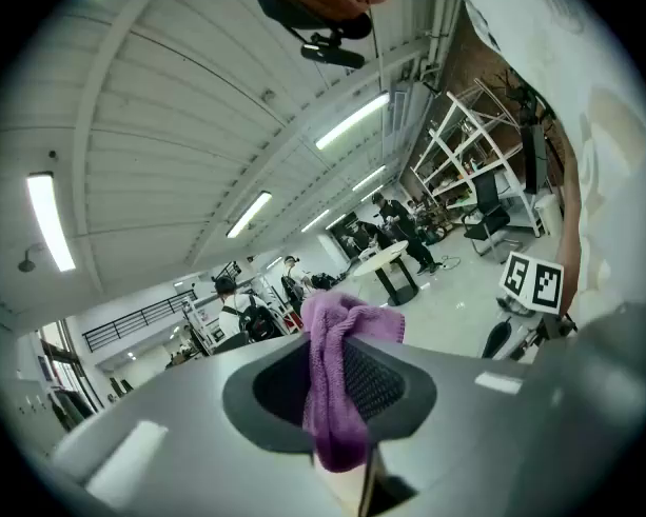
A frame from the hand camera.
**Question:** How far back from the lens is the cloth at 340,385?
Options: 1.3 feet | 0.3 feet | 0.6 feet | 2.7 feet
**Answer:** 0.3 feet

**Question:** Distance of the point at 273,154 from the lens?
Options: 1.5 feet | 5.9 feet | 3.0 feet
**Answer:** 5.9 feet

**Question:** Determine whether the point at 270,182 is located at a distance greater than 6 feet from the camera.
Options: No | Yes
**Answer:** Yes

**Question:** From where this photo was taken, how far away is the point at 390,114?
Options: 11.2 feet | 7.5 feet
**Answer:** 7.5 feet

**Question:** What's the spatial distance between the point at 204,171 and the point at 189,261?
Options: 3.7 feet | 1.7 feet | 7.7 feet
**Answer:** 7.7 feet

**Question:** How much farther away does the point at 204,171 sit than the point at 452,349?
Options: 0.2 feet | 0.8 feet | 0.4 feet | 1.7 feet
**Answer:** 1.7 feet

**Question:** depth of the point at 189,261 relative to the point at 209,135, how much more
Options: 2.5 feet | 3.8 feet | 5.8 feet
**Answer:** 5.8 feet

